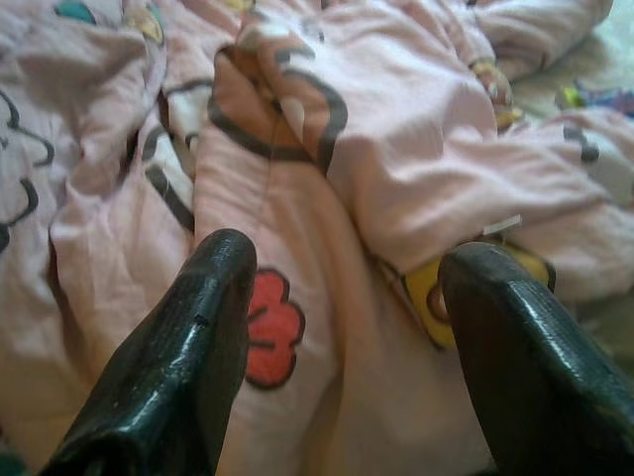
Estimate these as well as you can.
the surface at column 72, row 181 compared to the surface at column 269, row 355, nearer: surface at column 269, row 355
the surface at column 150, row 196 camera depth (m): 0.224
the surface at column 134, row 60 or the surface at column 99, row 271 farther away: surface at column 134, row 60
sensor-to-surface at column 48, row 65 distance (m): 0.247
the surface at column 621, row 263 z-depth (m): 0.191
